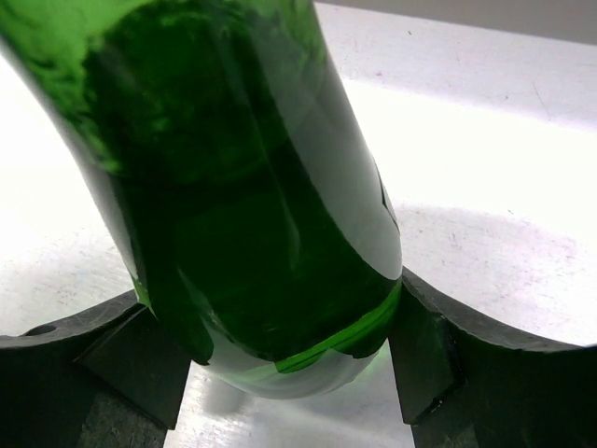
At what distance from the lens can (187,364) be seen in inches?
5.05

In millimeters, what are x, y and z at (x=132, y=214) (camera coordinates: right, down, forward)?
(-30, -1, 63)

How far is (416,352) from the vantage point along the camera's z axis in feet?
0.326

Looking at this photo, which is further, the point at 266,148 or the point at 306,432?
the point at 306,432

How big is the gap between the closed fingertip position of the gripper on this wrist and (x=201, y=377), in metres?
0.071

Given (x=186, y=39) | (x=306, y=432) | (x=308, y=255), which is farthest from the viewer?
(x=306, y=432)

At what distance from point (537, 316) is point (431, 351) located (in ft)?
0.384

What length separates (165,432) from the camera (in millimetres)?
109

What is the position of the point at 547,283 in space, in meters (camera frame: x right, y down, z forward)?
(0.117, 0.030, 0.176)

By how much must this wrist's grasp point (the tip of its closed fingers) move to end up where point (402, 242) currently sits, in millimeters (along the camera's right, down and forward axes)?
(54, -8, 35)

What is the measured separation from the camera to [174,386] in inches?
4.57

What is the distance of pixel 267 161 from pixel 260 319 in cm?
3.4

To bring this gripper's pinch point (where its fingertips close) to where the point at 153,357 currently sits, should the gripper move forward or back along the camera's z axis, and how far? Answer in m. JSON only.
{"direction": "back", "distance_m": 0.049}

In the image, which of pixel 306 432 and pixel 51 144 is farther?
pixel 51 144

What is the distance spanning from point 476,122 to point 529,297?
97mm

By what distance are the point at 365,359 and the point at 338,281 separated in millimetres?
39

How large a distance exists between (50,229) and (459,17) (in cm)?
26.7

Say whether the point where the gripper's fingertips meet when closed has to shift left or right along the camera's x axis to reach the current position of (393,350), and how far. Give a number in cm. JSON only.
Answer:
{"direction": "right", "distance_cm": 3.5}

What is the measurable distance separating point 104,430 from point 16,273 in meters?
0.151

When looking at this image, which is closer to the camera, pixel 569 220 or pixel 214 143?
pixel 214 143

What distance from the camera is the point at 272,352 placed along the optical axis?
83mm

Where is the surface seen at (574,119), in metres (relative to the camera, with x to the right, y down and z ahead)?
(0.149, -0.057, 0.202)

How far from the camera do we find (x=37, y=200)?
0.649ft

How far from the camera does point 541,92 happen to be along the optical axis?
0.208m

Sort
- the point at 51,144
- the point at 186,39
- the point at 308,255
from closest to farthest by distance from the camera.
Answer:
the point at 186,39 < the point at 308,255 < the point at 51,144

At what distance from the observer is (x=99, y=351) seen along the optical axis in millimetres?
75

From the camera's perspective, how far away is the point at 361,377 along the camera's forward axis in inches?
6.54
